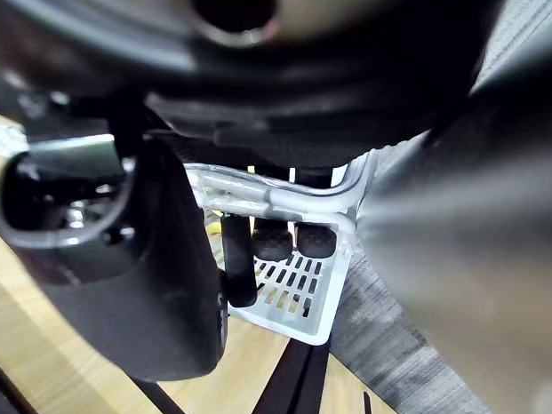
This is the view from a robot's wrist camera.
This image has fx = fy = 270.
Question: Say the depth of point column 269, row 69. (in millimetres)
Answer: 47 mm

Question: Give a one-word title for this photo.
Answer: Gripper

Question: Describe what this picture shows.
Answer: A close-up view past dark, blurry gripper parts shows a white slotted plastic basket or tray, with a light wood surface and grey fabric-like material around it.

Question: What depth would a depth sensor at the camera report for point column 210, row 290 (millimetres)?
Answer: 69 mm

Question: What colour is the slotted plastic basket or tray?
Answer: The slotted basket or tray is white.

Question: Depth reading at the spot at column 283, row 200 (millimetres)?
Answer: 96 mm

